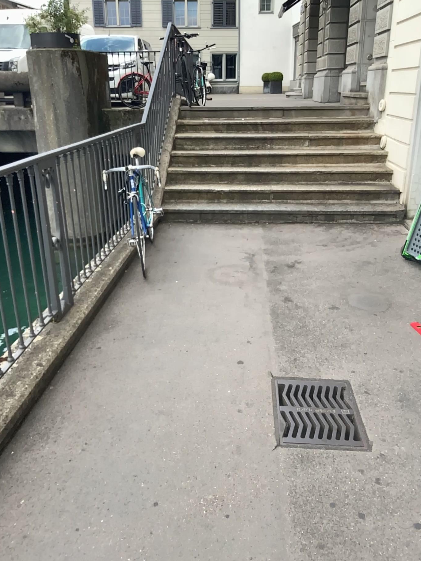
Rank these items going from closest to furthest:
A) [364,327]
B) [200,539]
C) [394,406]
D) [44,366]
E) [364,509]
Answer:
[200,539], [364,509], [394,406], [44,366], [364,327]

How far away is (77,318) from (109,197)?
58.3 inches

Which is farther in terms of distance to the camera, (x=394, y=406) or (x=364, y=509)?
(x=394, y=406)

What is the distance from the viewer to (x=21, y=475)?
2047 millimetres

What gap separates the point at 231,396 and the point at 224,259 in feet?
7.05

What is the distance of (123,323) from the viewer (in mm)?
3336

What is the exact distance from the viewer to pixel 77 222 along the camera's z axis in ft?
11.1

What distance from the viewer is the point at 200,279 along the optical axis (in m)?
4.07

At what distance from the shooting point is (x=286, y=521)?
1.83 meters

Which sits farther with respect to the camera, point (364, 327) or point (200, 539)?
point (364, 327)

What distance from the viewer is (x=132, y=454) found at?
2162 mm

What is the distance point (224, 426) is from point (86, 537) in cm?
80

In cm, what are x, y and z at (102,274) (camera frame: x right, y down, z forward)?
(-82, -4, 373)

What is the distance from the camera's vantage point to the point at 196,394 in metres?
2.58

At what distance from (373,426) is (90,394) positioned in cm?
142

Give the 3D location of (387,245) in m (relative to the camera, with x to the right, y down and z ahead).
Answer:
(1.73, -0.35, 4.80)

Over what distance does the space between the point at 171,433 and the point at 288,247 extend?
9.56ft

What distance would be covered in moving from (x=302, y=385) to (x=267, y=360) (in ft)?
0.94

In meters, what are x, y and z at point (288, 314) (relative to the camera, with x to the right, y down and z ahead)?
(0.55, 0.24, 3.48)

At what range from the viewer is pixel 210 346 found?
9.97 ft

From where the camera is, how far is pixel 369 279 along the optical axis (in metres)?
4.01

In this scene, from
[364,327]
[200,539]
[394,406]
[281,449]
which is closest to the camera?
[200,539]

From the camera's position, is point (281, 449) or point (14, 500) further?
point (281, 449)
